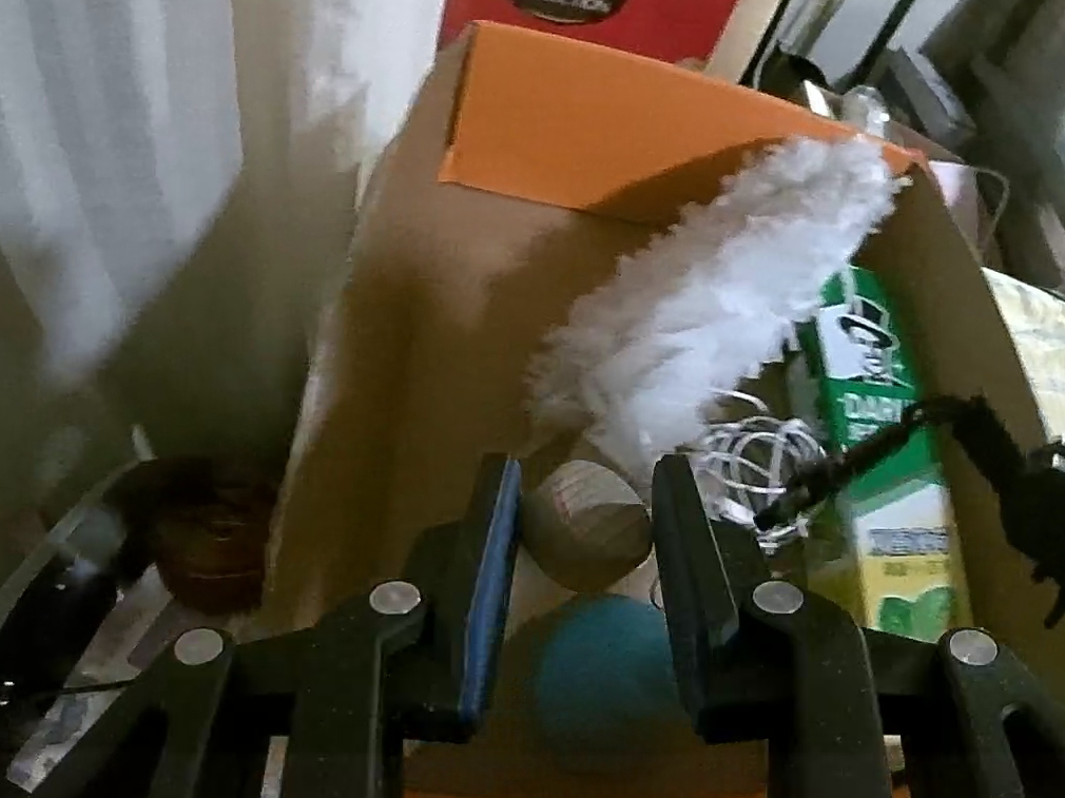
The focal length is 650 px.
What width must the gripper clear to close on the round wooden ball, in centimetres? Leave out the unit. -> 2.2
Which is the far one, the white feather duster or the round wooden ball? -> white feather duster
